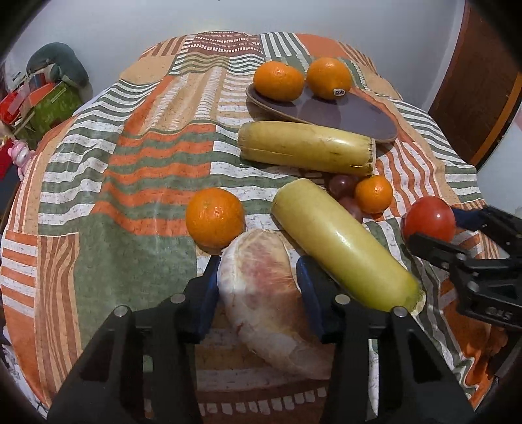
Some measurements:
How wide is the orange at (214,214) where the fingers would close on it?
=> around 3.5 centimeters
Which is more close to camera, the dark round plate or the red tomato at (430,215)?
=> the red tomato
